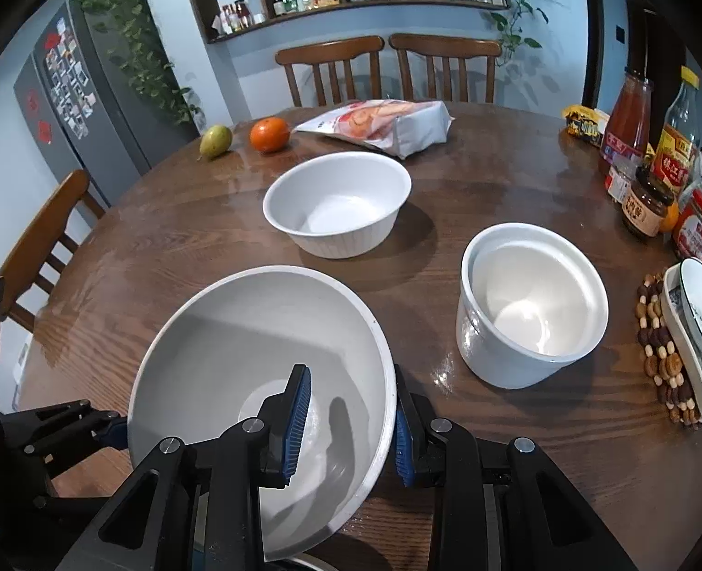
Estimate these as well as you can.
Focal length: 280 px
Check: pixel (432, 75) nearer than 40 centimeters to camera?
No.

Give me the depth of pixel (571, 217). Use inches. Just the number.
8.8

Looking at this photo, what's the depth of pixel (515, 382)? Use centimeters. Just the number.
12.6

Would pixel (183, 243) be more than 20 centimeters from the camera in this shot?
Yes.

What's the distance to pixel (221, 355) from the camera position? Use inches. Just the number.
6.0

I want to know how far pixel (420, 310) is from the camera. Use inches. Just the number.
7.3

